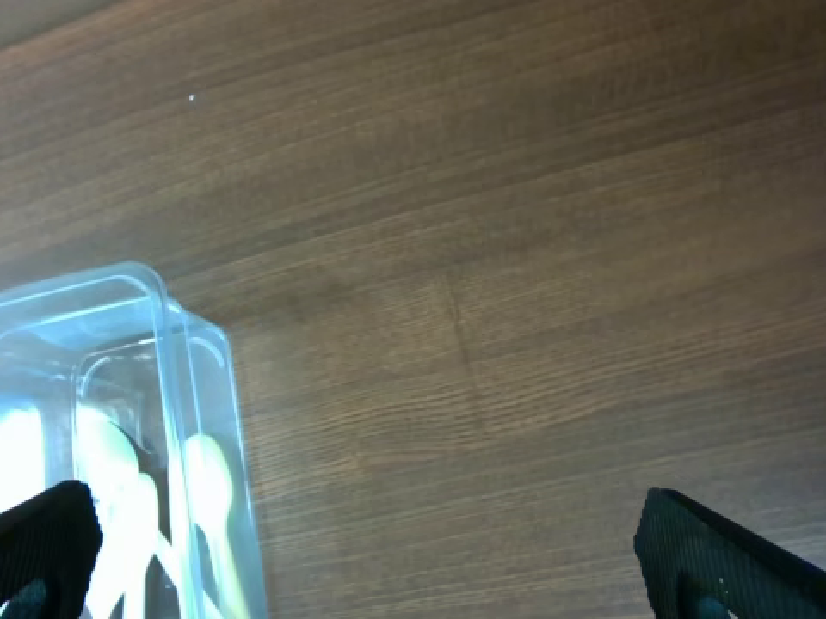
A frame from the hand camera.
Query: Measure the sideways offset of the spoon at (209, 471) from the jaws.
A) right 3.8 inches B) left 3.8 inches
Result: B)
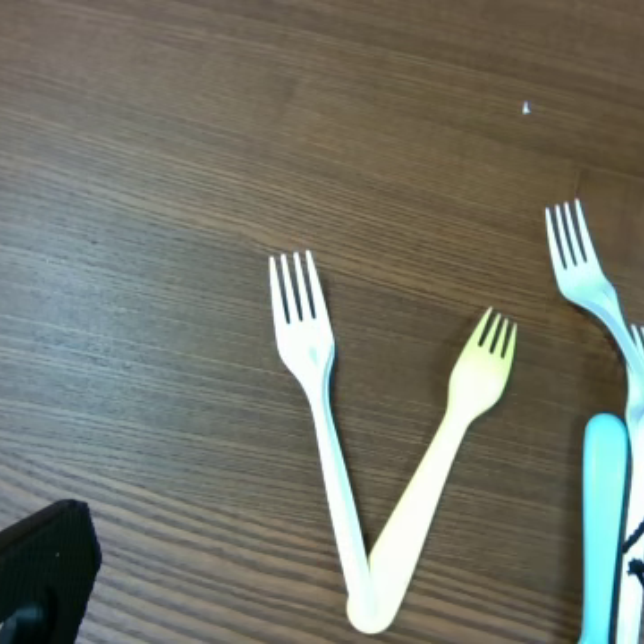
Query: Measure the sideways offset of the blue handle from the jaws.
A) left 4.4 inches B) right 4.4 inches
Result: B)
